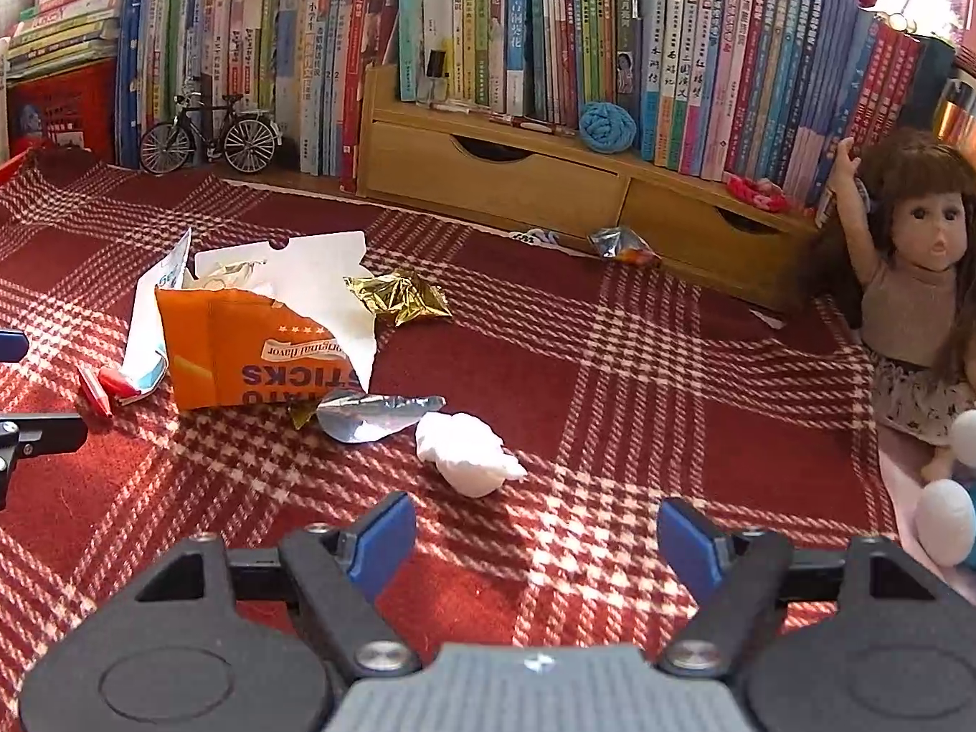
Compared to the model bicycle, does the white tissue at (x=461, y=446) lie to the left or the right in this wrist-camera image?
right
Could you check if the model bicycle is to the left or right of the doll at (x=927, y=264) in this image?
left
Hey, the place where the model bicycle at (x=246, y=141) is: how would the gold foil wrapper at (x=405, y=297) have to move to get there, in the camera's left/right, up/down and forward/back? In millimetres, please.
left: 236, up: 206, forward: 146
